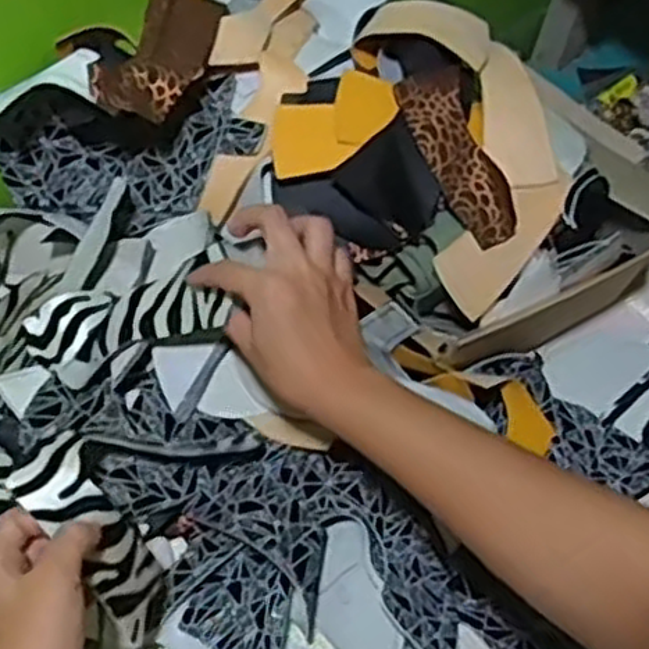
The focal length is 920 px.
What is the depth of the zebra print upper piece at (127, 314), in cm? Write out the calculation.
Edges: (25, 353), (221, 290)
True size ≈ 13.4 cm
Size in the image = √((221 - 25)² + (353 - 290)²) = 206 px
Distance from the camera = focal length · true size / size in the image = 920 · 13.4 / 206 = 59.8 cm
